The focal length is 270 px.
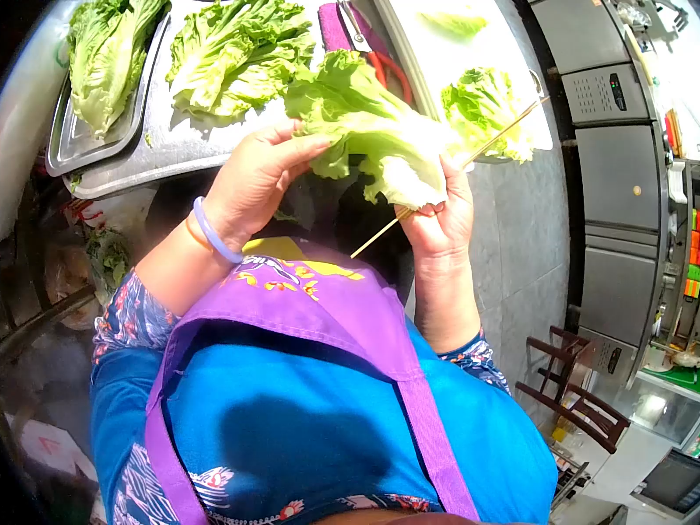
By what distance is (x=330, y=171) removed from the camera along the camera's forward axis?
0.790 ft

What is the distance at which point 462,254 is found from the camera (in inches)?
10.45

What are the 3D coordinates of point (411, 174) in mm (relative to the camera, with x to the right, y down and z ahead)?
(54, -80, 229)

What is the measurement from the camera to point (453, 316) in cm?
29.5

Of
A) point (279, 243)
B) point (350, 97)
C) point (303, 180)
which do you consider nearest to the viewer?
point (350, 97)

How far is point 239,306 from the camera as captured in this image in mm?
151

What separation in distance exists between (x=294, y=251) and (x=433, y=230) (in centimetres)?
23.6

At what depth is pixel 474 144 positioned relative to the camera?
29.2 centimetres

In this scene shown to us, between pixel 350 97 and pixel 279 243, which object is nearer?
pixel 350 97

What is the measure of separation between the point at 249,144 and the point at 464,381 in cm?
27.8

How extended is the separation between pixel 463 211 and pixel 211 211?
0.759 feet

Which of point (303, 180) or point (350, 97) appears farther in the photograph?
point (303, 180)

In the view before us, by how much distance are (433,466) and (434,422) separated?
0.035 meters

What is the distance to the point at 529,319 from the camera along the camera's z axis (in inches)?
58.32

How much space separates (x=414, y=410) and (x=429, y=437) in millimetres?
24

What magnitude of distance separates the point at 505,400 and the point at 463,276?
14.2cm

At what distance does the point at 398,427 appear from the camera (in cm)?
16.2

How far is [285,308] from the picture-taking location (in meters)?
0.172

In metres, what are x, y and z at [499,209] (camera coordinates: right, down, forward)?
(0.747, -0.272, 1.186)

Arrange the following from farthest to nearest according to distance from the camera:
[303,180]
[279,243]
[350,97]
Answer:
1. [303,180]
2. [279,243]
3. [350,97]

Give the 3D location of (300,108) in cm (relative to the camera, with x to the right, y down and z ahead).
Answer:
(-4.7, -13.8, 21.1)

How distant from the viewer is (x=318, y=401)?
16.0 centimetres
